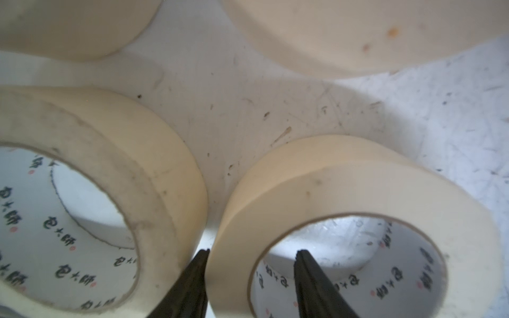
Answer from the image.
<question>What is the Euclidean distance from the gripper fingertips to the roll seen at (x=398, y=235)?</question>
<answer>0.08 m, roughly.</answer>
